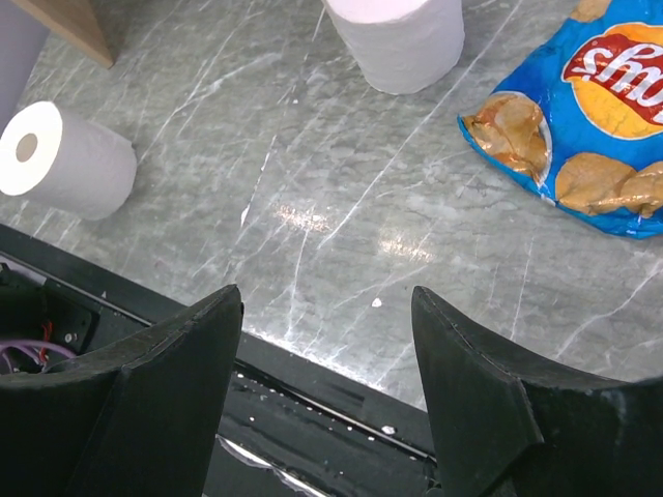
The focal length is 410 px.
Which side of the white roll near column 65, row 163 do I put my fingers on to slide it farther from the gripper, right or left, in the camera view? right
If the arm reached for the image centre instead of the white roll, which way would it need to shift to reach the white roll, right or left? left
